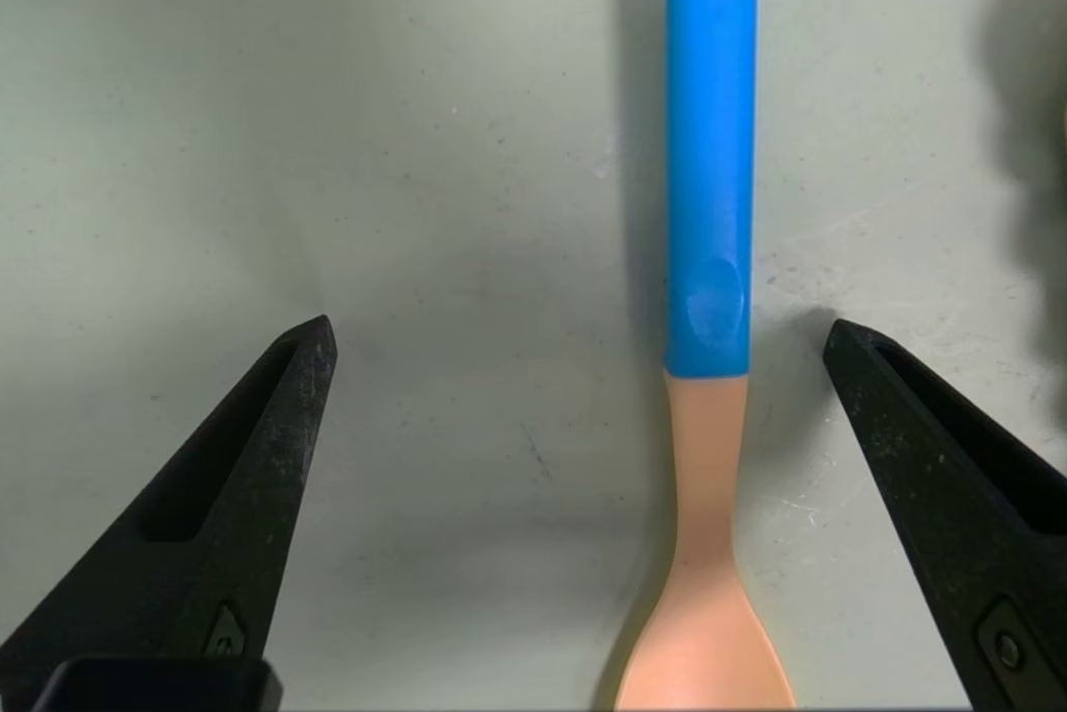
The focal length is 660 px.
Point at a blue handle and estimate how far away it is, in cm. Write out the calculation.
Location: (720, 334)
Opposite edges: (668, 182), (753, 182)
Size in the image = 753 − 668 = 85 px
Real size ≈ 1.4 cm
Depth = focal length × real size ÷ size in the image = 660 × 1.4 ÷ 85 = 10.9 cm
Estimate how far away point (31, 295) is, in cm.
13.5
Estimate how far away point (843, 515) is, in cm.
13.1
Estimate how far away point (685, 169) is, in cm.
10.8
